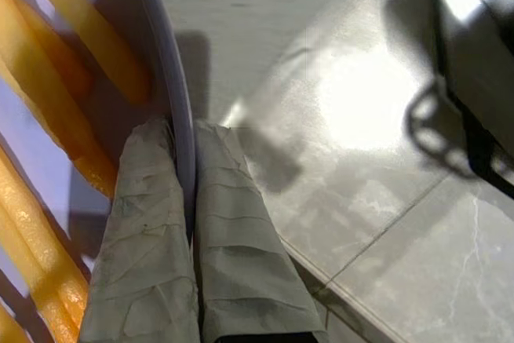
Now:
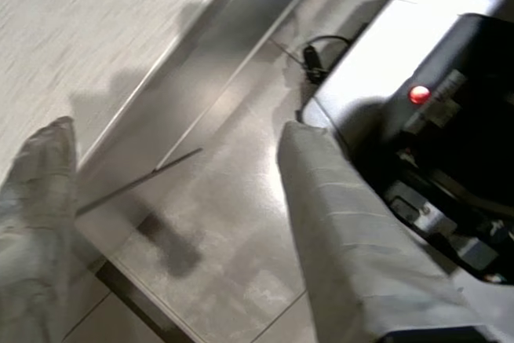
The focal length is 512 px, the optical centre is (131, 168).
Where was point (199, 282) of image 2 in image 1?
[299, 196]
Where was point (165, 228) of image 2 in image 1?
[261, 141]
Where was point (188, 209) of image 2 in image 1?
[286, 120]
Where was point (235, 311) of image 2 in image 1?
[339, 225]
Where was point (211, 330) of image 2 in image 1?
[312, 245]
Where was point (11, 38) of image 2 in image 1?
out of view
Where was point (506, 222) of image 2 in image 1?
out of view
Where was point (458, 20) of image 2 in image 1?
out of view
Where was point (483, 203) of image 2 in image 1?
out of view
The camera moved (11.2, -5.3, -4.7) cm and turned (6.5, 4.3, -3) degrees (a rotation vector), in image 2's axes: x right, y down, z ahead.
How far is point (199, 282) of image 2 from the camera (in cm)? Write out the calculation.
Match in image 1: (299, 196)
Lens distortion: small
Without the rotation = (299, 196) rotated by (-6.5, -4.3, 3) degrees = (256, 261)
Disparity in x = 256 - 199 = 57 px
Pixels from centre = 256 - 131 = 125 px
Depth = (focal length · move right - pixels from centre · move ahead) / disparity = (512 · 11.2 - 125 · (-4.7)) / 57 = (5734.4 - (-587.5)) / 57 = 6321.9 / 57 = 110.9 cm
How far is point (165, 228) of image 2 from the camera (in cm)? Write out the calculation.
Match in image 1: (261, 141)
Lens distortion: small
Without the rotation = (261, 141) rotated by (-6.5, -4.3, 3) degrees = (221, 205)
Disparity in x = 221 - 165 = 56 px
Pixels from centre = 221 - 131 = 90 px
Depth = (focal length · move right - pixels from centre · move ahead) / disparity = (512 · 11.2 - 90 · (-4.7)) / 56 = (5734.4 - (-423)) / 56 = 6157.4 / 56 = 110.0 cm
